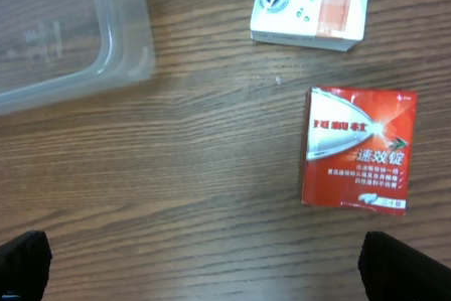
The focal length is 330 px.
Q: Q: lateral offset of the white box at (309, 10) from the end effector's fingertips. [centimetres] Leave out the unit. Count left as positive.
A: -7.5
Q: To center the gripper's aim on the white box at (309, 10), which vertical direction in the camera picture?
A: up
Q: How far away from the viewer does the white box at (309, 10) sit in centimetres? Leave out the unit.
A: 22.7
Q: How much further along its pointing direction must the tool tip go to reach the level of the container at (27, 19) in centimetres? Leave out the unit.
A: 26.4
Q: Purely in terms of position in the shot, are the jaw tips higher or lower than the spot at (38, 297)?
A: higher
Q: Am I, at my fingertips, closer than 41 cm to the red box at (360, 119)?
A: yes
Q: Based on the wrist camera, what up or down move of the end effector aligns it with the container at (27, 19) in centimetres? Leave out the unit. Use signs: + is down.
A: -3.7
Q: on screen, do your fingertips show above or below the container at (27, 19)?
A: below
